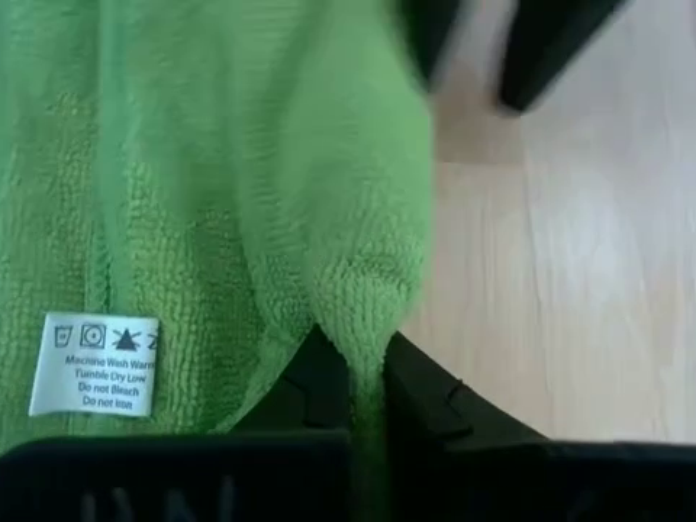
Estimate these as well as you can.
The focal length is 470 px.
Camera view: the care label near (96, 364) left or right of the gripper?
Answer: left
